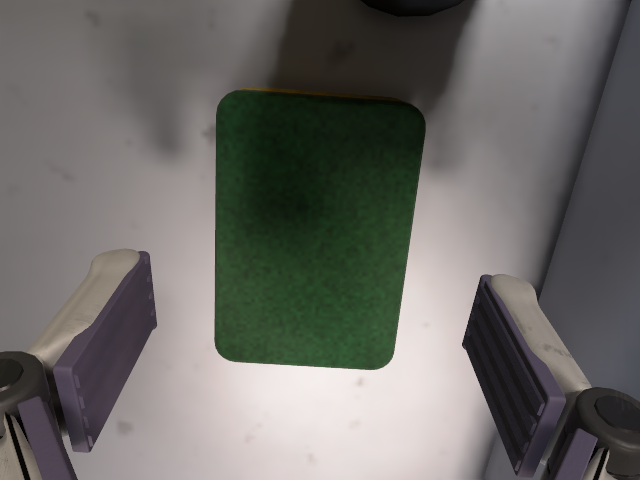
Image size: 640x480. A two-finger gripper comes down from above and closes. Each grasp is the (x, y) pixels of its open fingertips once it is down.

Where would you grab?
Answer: [[195, 214], [428, 230]]

